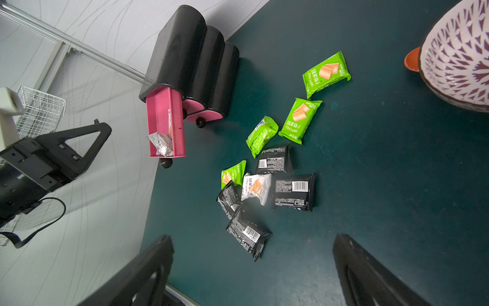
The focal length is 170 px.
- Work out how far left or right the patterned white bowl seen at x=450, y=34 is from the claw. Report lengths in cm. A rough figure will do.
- 20 cm right
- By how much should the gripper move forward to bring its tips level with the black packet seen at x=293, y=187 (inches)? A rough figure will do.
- approx. 6 in
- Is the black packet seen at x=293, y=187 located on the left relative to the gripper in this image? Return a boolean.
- false
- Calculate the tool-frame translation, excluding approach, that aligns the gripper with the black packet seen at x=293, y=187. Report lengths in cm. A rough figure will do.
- 7 cm right, 9 cm down
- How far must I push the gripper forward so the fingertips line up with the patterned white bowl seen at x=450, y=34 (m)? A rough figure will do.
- approx. 0.14 m
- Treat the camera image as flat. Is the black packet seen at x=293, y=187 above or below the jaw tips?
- above
